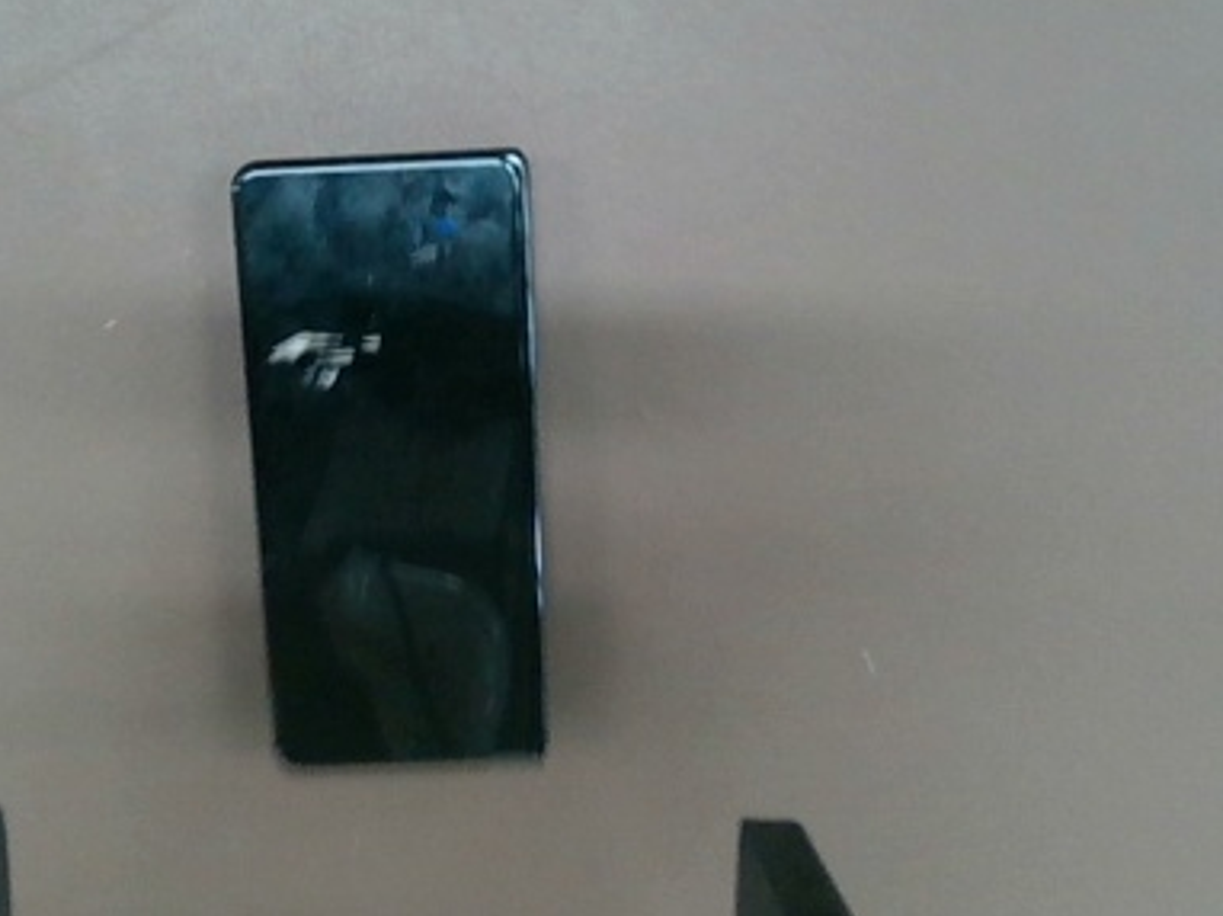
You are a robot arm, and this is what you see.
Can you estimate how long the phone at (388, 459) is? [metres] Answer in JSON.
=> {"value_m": 0.154}
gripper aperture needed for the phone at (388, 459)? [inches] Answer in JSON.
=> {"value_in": 2.7}
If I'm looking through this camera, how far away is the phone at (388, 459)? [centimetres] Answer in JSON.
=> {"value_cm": 30.6}
